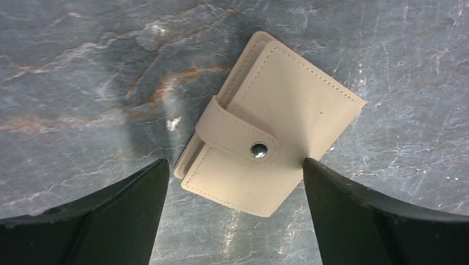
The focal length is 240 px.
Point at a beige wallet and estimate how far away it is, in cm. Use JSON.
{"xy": [279, 113], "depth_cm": 13.5}
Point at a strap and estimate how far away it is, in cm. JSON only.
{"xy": [225, 132], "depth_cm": 13.1}
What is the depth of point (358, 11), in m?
0.129
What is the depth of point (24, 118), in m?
0.127
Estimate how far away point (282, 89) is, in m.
0.129
